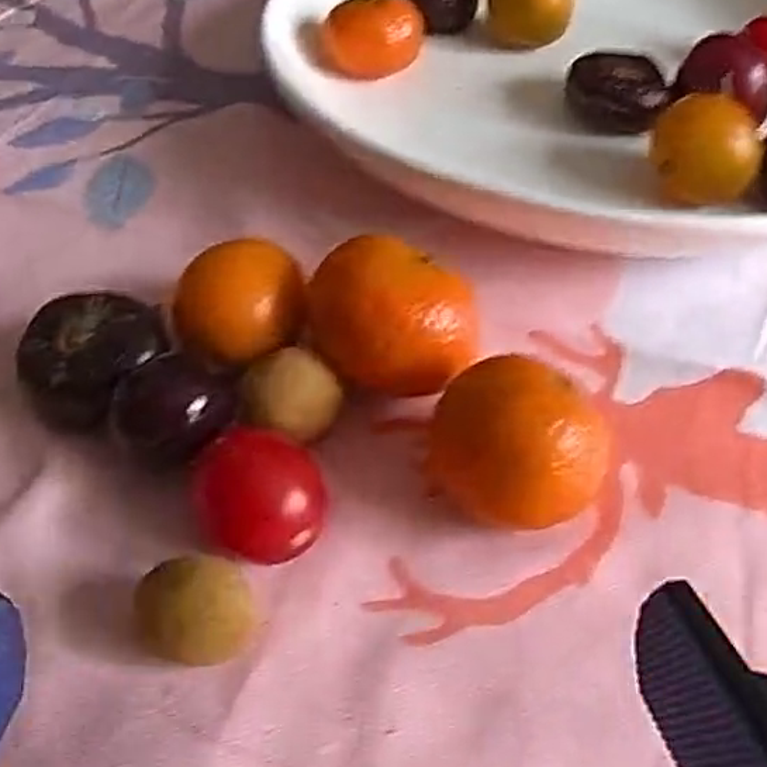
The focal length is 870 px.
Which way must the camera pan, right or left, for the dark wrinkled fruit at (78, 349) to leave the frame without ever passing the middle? right
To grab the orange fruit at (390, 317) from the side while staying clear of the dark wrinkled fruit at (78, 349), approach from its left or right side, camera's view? right
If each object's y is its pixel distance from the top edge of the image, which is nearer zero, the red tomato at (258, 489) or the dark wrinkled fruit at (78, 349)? the dark wrinkled fruit
